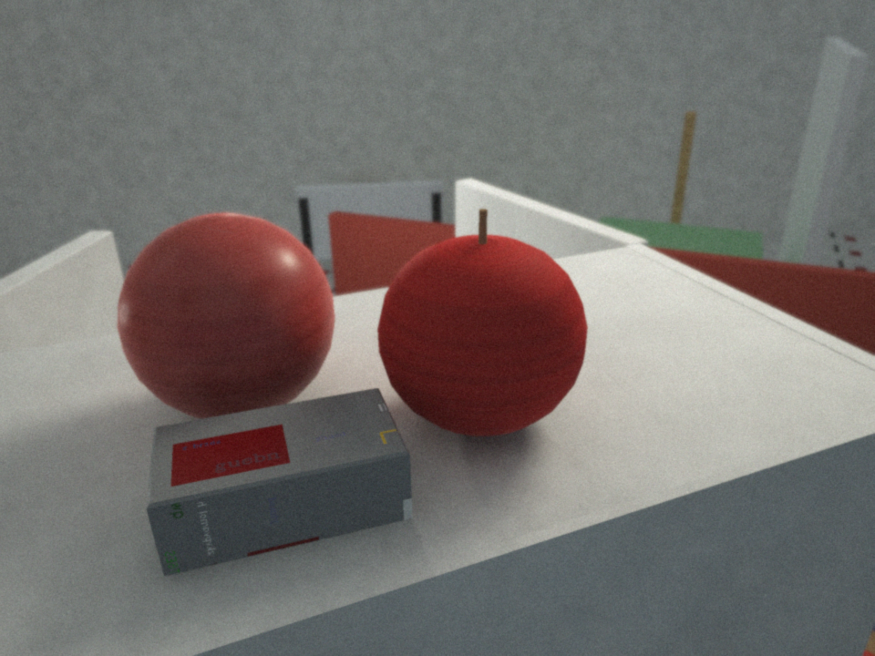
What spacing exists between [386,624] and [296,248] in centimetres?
11.1

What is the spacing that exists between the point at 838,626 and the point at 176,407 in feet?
0.842

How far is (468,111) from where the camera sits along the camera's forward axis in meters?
3.589

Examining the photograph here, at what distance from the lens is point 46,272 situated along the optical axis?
358 mm

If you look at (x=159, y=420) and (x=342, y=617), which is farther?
(x=159, y=420)

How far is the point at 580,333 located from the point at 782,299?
2.312ft

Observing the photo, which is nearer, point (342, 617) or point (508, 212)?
point (342, 617)

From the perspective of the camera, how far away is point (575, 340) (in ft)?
0.636

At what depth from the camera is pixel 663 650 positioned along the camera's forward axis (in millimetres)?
219

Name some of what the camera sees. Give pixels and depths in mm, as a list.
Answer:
- box (275, 478): 163 mm

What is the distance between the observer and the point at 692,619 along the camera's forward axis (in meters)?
0.218

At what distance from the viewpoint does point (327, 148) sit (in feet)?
11.824

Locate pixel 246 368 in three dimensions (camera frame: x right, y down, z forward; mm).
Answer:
(-54, 12, 193)

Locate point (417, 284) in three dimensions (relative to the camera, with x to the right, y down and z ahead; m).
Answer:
(-0.006, -0.012, 0.192)

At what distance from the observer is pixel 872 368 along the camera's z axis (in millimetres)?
249

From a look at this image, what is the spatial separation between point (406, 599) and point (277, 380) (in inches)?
2.91

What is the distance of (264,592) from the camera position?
0.526 feet
